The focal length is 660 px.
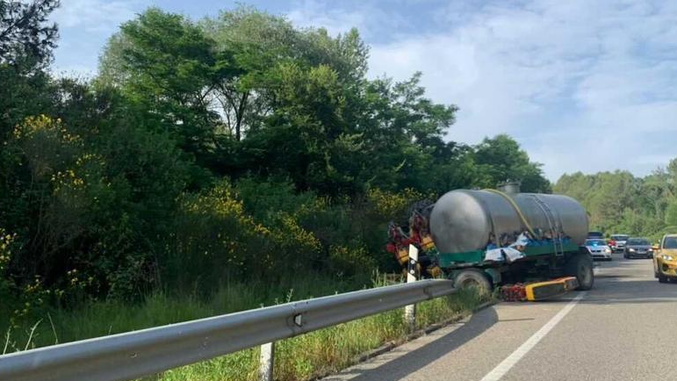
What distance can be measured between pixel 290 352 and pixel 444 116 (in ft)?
132

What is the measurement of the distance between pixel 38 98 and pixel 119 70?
30.2 m

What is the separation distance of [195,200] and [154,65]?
16.4m

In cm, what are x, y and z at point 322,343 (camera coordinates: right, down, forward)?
(-18, 177, 759)

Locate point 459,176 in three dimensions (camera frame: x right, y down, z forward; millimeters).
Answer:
(6590, -741, 35732)

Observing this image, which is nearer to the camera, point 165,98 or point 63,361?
point 63,361

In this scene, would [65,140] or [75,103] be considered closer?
[65,140]

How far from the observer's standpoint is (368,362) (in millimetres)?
7720

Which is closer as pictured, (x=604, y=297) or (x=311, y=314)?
(x=311, y=314)

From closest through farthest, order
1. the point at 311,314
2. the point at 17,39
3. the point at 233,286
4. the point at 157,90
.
the point at 311,314, the point at 233,286, the point at 17,39, the point at 157,90

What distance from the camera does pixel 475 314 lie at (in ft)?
40.7

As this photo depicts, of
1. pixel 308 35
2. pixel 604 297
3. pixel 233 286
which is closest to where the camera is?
pixel 233 286

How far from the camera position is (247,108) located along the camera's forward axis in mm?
33004

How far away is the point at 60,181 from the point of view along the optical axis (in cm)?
1045

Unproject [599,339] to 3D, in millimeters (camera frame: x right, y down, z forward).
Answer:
(3732, 2130, 9430)

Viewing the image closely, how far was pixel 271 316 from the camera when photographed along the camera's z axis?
21.1 feet

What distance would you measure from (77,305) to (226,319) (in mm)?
5515

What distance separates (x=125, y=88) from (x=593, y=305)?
827 inches

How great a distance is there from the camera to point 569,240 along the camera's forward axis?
18.7m

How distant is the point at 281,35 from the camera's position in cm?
4285

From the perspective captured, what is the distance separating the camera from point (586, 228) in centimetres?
2073

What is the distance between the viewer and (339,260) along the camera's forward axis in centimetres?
1724

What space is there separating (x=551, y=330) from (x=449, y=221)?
583 centimetres
